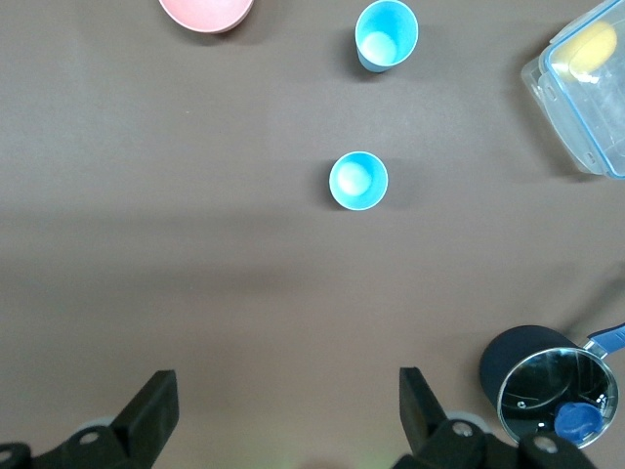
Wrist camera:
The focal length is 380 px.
is the camera less than 90 cm away from the spot at pixel (187, 318)
Answer:
Yes.
Determine whether the spot at pixel (445, 347) is positioned at a distance of less than 40 cm from the camera.
Answer:
No.
From the spot at pixel (541, 164), how far is the spot at pixel (238, 41)? Round it. Answer in a sentence.
Answer:
That's roughly 48 cm.
From where this photo was taken, how far away is the spot at pixel (238, 41)? Round it. Tell me briefly.
Answer:
54 cm, roughly.
How far is the spot at pixel (467, 130) from where the picture was taken? Round it. Answer in a sentence.
Answer:
I'd say 55 cm.
